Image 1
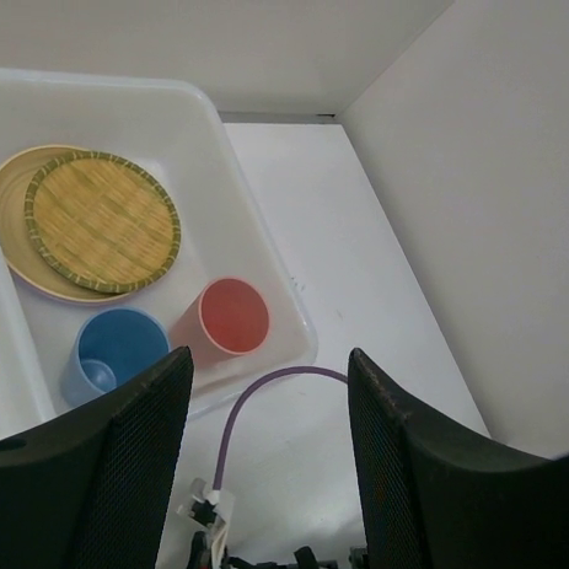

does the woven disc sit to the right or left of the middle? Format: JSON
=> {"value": "left"}
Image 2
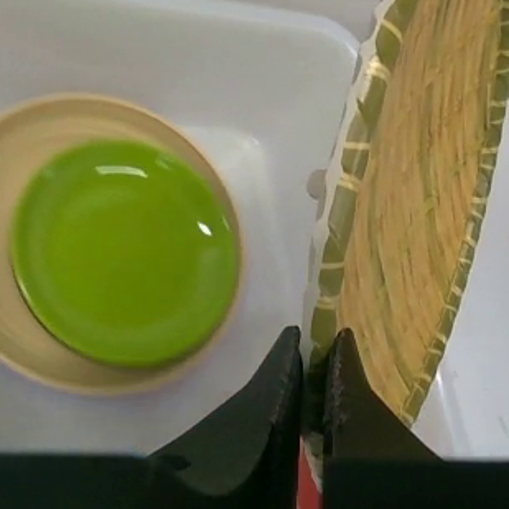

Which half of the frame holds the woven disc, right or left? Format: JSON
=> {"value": "right"}
